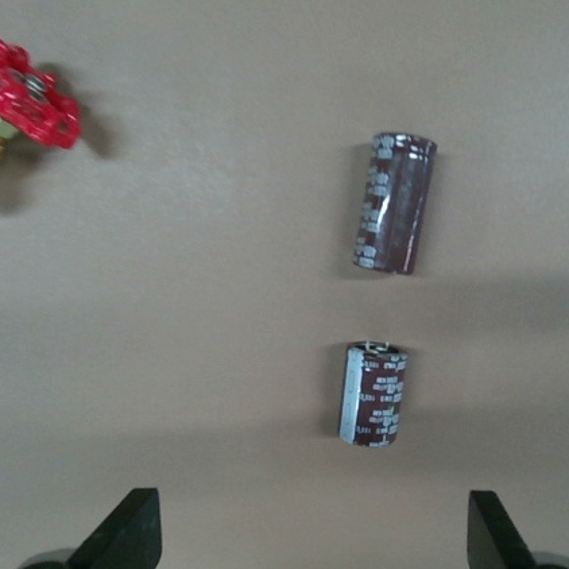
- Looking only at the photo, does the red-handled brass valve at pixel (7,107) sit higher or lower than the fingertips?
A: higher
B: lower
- A
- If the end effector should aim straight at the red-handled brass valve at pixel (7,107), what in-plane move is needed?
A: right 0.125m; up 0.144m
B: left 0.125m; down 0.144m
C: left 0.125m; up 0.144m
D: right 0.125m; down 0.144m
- C
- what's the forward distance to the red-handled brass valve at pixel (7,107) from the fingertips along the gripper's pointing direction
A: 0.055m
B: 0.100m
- A
